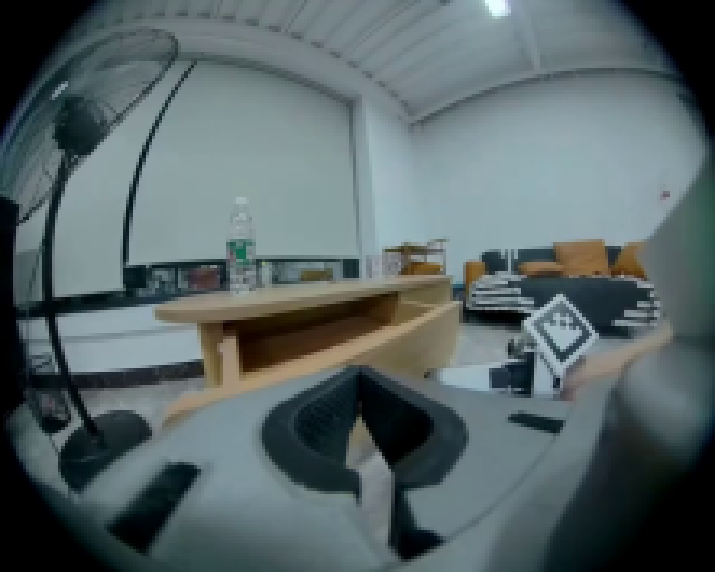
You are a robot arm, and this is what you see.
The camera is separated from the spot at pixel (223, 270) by 39 in.
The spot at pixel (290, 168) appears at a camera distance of 44 in.
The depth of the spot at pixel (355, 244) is 62 in.
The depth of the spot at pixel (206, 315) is 6 in.
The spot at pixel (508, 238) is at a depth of 57 in.
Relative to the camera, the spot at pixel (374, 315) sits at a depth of 18 in.
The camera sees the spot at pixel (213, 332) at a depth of 7 in.
